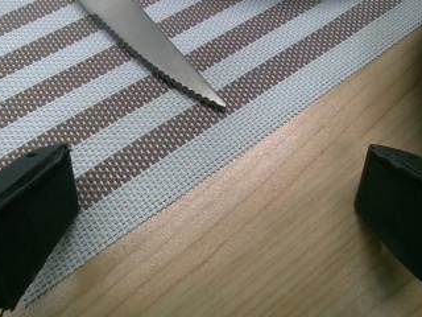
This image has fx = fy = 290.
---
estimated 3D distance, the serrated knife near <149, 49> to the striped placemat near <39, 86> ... 5 cm
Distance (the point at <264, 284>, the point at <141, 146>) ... 6 cm
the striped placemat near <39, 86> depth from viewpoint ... 11 cm
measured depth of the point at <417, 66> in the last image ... 12 cm
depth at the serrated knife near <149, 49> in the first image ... 12 cm
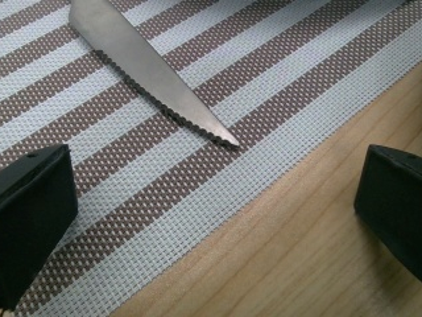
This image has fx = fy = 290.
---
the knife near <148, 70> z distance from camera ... 11 cm
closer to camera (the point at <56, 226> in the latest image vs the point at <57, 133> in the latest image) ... the point at <56, 226> in the latest image
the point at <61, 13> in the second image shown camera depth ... 13 cm
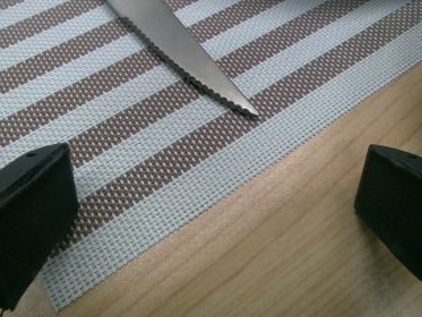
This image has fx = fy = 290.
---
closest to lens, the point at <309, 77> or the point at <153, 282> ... the point at <153, 282>
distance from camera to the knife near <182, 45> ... 12 cm
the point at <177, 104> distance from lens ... 11 cm
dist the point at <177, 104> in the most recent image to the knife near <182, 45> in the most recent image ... 3 cm
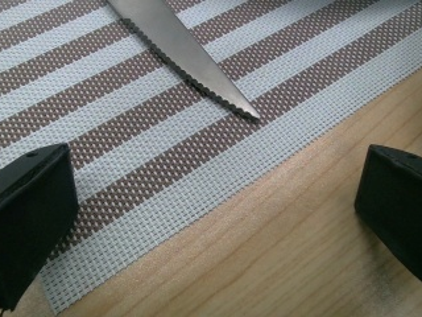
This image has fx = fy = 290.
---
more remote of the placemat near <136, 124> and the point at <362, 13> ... the point at <362, 13>
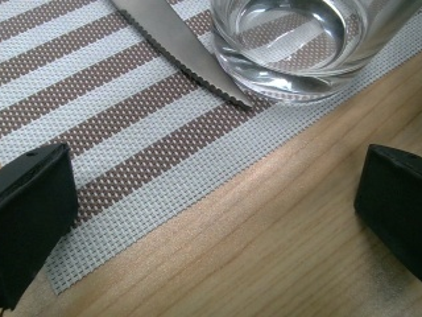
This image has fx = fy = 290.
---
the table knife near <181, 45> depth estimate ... 12 cm
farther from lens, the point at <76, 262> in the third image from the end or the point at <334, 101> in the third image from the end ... the point at <334, 101> in the third image from the end
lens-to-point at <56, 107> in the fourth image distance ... 11 cm
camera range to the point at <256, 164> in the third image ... 10 cm
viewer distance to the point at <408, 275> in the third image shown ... 9 cm
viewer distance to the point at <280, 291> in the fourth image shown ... 9 cm
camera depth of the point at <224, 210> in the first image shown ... 9 cm
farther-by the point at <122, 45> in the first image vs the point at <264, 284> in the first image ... 3 cm
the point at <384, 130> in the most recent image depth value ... 11 cm
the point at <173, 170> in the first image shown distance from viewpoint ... 10 cm
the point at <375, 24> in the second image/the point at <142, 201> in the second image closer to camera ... the point at <142, 201> in the second image
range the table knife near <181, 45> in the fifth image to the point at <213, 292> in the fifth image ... 9 cm
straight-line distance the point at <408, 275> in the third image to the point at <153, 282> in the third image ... 8 cm
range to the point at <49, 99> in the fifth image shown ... 11 cm
